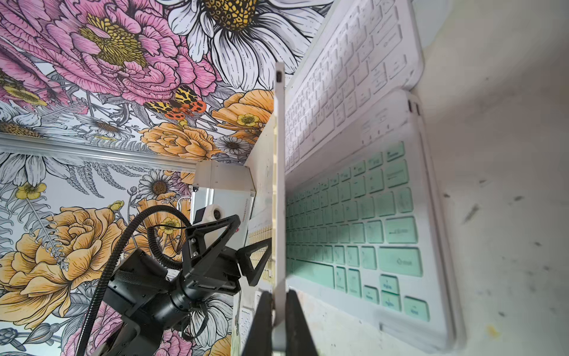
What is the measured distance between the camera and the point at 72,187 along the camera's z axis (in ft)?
2.161

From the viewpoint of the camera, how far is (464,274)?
10.3 centimetres

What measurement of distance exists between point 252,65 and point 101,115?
44.7 cm

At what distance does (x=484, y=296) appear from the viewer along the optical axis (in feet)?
0.312

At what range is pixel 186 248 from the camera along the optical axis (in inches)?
10.62

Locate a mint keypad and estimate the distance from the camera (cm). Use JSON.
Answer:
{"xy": [363, 222], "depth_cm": 17.0}

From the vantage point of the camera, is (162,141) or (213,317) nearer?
(162,141)

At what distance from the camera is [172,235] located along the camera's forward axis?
0.732 metres

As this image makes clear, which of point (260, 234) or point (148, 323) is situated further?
point (260, 234)

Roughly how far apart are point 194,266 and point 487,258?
266 mm

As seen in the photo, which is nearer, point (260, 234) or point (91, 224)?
point (260, 234)

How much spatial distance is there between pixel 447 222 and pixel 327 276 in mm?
127

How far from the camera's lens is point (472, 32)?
110mm

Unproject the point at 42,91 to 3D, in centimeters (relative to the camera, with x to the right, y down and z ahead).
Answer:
(-52.6, -19.6, 44.1)

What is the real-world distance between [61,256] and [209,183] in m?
0.545

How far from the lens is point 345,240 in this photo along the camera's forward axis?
0.186 meters

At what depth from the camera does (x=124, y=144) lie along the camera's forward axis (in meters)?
0.670

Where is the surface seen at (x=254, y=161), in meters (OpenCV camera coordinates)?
(-0.074, -0.067, 0.593)
